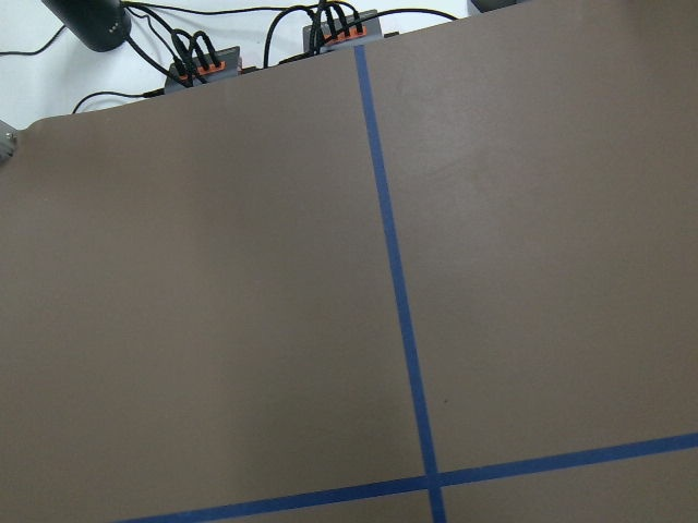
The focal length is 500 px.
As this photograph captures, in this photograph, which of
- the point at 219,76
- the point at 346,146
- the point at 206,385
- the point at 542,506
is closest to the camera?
the point at 542,506

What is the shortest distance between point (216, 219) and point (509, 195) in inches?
10.52

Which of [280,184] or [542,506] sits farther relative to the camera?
[280,184]

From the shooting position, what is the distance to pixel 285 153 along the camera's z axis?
0.479 meters

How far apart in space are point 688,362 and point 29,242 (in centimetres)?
59.6

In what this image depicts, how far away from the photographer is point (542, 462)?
0.381m

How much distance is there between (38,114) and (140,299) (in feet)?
1.215

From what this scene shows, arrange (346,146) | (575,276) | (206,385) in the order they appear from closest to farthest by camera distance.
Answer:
(575,276), (206,385), (346,146)

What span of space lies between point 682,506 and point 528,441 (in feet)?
0.368

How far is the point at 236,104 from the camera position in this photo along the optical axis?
1.644 feet

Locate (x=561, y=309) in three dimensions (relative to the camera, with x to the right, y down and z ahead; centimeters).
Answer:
(17.1, 4.0, 40.5)

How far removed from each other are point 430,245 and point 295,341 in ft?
0.470

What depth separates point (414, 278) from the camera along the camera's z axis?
0.431 meters

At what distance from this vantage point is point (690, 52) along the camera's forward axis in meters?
0.439

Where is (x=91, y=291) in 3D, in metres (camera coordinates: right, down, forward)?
(-0.245, 0.030, 0.476)

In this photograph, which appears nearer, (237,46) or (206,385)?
(206,385)

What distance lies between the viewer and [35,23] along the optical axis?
0.707m

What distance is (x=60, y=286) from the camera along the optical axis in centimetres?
48.3

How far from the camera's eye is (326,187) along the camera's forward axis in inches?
18.27

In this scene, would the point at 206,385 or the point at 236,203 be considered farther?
the point at 236,203

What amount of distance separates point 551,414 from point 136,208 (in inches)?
16.28

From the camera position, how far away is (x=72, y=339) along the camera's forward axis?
468mm

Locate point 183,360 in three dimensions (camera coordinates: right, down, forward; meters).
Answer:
(-0.147, 0.089, 0.446)
